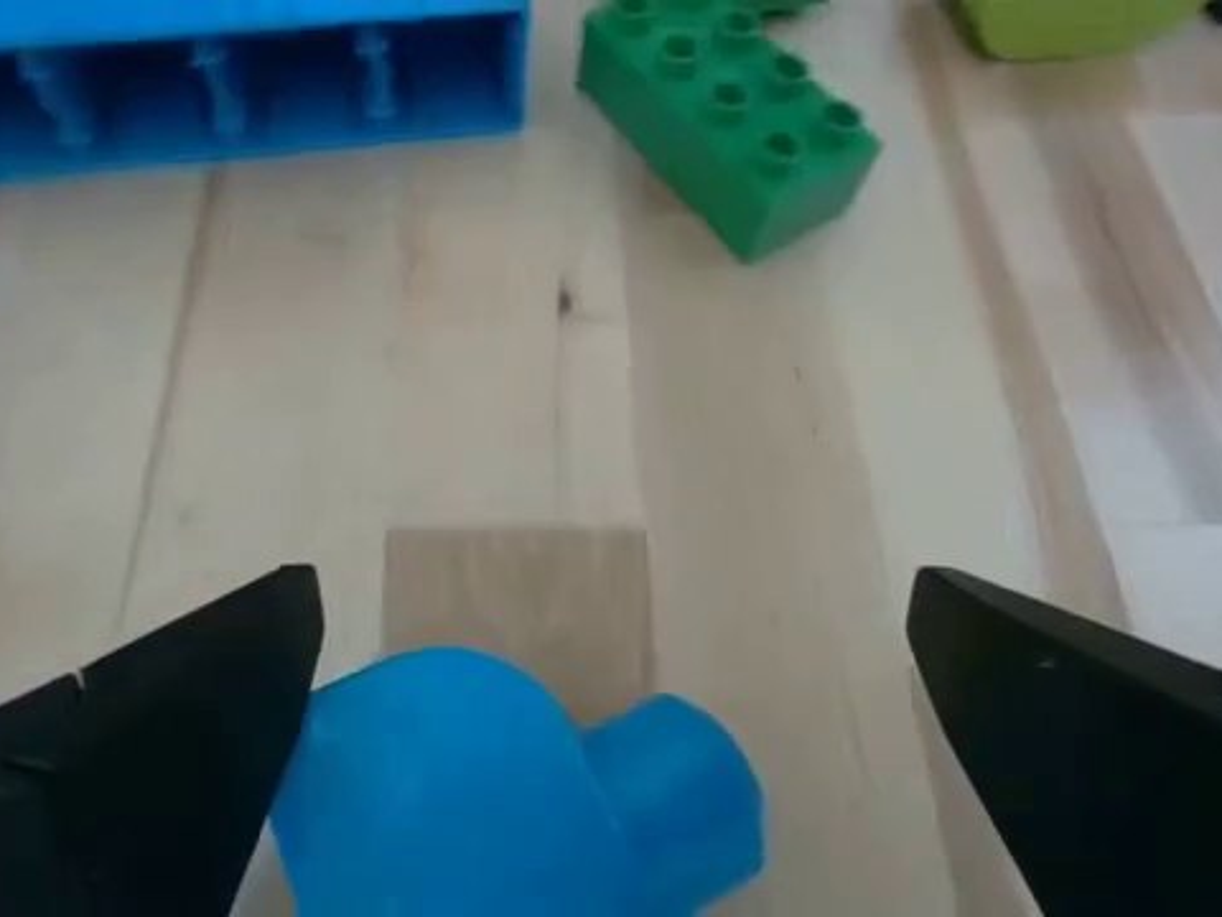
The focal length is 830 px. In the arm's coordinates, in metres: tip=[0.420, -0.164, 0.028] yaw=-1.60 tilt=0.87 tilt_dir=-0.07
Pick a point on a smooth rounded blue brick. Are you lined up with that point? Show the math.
Smooth rounded blue brick: at (492, 790)
Spot straight below the gripper: (599, 682)
Offset right in the image ≈ -0.016 m
Offset up in the image ≈ -0.023 m
Image right, in the arm's axes = (cos(yaw), sin(yaw)) = (cos(-1.60), sin(-1.60)) = (-0.029, -1.000)
Image up, in the arm's axes = (-sin(yaw), cos(yaw)) = (1.000, -0.029)
Move = offset right × image right + offset up × image up = -0.016 × (-0.029, -1.000) + (-0.023) × (1.000, -0.029) = (-0.023, 0.017) m
Target = tip + move = (0.420, -0.164) + (-0.023, 0.017) = (0.397, -0.147) m
Distance to move = √((-0.023)² + 0.017²) = 0.029 m
Lined up (within 0.02 m)? 0.029 ≥ 0.02, so no
